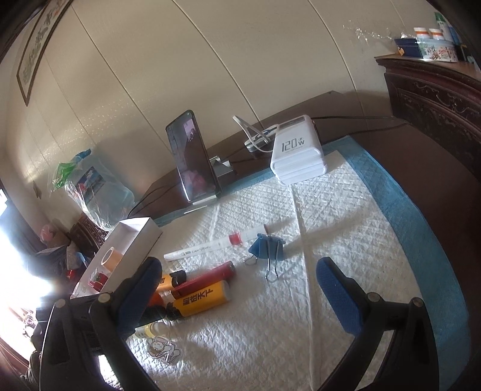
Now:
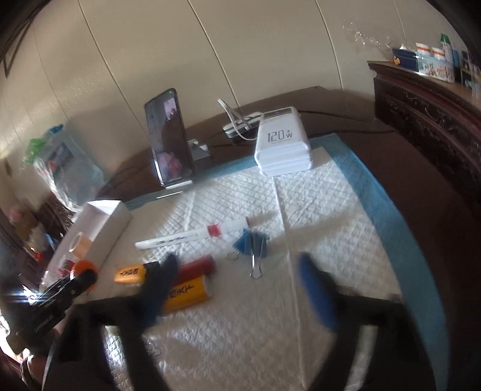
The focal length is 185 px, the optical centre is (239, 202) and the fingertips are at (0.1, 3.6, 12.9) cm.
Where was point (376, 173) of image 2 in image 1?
[390, 169]
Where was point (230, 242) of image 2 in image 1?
[248, 248]
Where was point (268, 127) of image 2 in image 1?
[282, 138]
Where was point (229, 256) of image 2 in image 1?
[247, 262]
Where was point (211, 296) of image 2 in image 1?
[230, 299]
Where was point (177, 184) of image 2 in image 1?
[203, 200]
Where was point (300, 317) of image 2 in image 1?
[312, 318]
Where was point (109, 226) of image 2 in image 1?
[139, 241]
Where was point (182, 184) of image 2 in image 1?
[207, 199]
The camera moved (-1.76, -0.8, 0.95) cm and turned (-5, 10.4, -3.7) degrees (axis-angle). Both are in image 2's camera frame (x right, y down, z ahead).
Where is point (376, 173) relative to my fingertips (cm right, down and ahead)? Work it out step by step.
Same point in image 1: (390, 169)
Lens distortion: too large to triangulate
Estimated depth: about 17.1 cm
Right of the camera: about 16.1 cm
Down from the camera: about -3.5 cm
Offset = (right, down, depth) - fingertips = (16.1, -3.5, 17.1) - (0.1, 3.6, 12.9) = (16.0, -7.1, 4.2) cm
Would the fingertips close on that exact spot? no
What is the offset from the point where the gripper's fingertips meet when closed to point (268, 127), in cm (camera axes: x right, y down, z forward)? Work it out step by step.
Same point in image 1: (282, 138)
Lens distortion: too large to triangulate
Estimated depth: about 25.1 cm
Right of the camera: about 4.3 cm
Down from the camera: about -10.8 cm
Offset = (right, down, depth) - fingertips = (4.3, -10.8, 25.1) - (0.1, 3.6, 12.9) = (4.2, -14.4, 12.2) cm
Would the fingertips close on that exact spot? no
